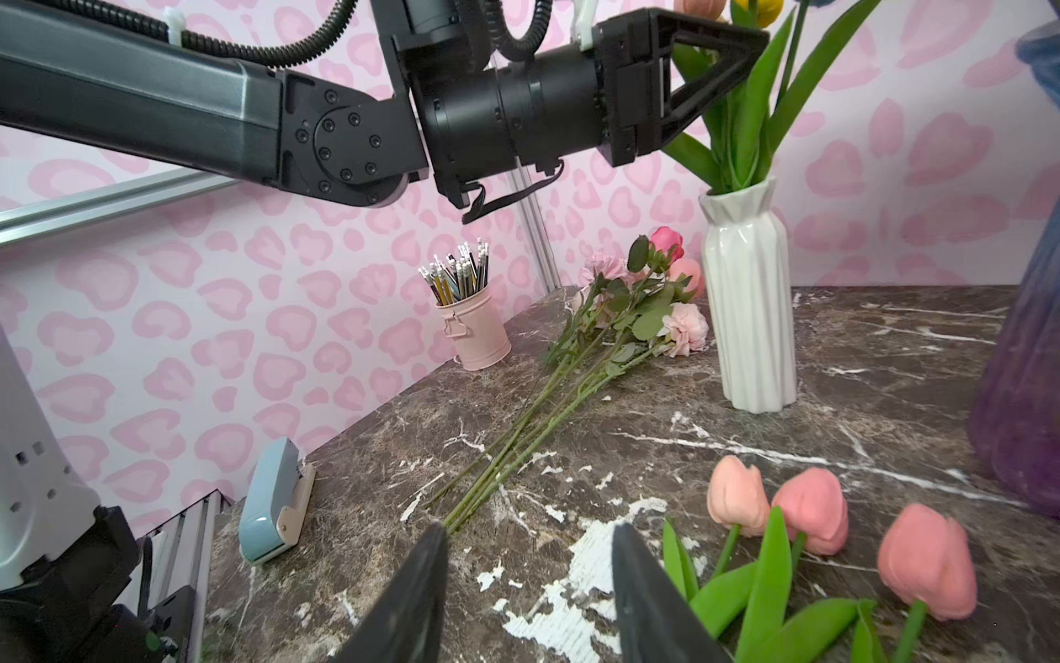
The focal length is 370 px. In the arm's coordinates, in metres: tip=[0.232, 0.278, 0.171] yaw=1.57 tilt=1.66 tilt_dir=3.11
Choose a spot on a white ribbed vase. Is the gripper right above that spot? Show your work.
White ribbed vase: pixel (750, 300)
Going straight down, the gripper lands: below the image
Offset right in the image ≈ 0.162 m
Offset up in the image ≈ 0.211 m
Image right, in the arm's axes = (cos(yaw), sin(yaw)) = (cos(1.57), sin(1.57)) = (0.001, 1.000)
Image up, in the arm's axes = (-sin(yaw), cos(yaw)) = (-1.000, 0.001)
Move = offset right * image right + offset up * image up = 0.162 * (0.001, 1.000) + 0.211 * (-1.000, 0.001) = (-0.211, 0.162) m
Target = tip + move = (0.232, 0.278) + (-0.211, 0.162) = (0.021, 0.440) m
Distance to move = sqrt((-0.211)^2 + 0.162^2) = 0.266 m
Lined up (within 0.02 m)? 0.266 >= 0.02, so no
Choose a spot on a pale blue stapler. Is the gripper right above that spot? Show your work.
Pale blue stapler: pixel (270, 504)
Going straight down, the gripper lands: below the image
Offset right in the image ≈ -0.329 m
Offset up in the image ≈ 0.230 m
Image right, in the arm's axes = (cos(yaw), sin(yaw)) = (cos(1.57), sin(1.57)) = (0.001, 1.000)
Image up, in the arm's axes = (-sin(yaw), cos(yaw)) = (-1.000, 0.001)
Move = offset right * image right + offset up * image up = -0.329 * (0.001, 1.000) + 0.230 * (-1.000, 0.001) = (-0.230, -0.329) m
Target = tip + move = (0.232, 0.278) + (-0.230, -0.329) = (0.002, -0.051) m
Distance to move = sqrt((-0.230)^2 + (-0.329)^2) = 0.401 m
Lined up (within 0.02 m)? 0.401 >= 0.02, so no
